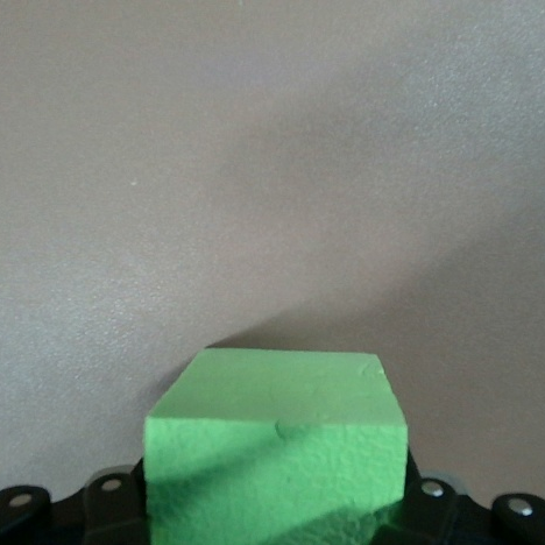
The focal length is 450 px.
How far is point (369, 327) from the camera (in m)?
0.159
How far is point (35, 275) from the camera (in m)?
0.152
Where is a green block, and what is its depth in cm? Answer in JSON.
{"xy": [276, 454], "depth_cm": 10.0}
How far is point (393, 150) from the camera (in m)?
0.152
